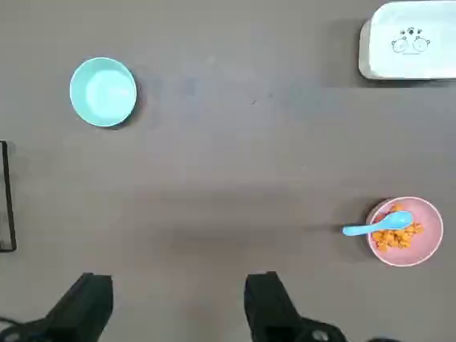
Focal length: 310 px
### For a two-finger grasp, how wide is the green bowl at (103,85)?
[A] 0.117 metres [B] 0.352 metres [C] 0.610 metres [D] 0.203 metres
[A]

